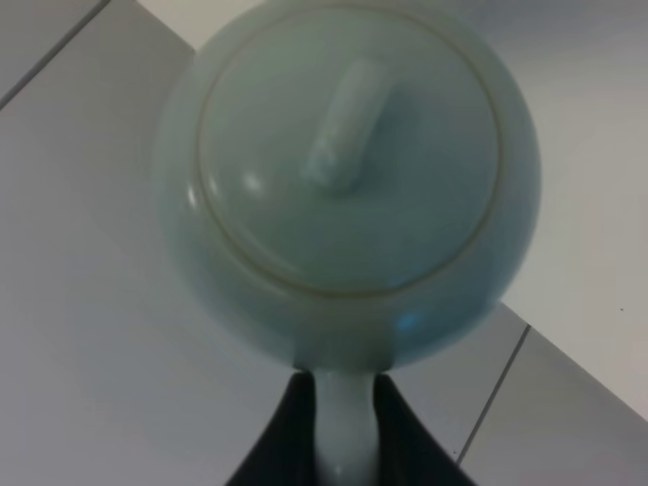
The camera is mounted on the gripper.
Looking through the camera, the spot at (102, 426) is about 0.360 m away.
Between the spot at (520, 448) and the spot at (308, 441), the one closer to the camera is the spot at (308, 441).
Seen from the camera, the spot at (55, 66) lies at a depth of 0.393 m.
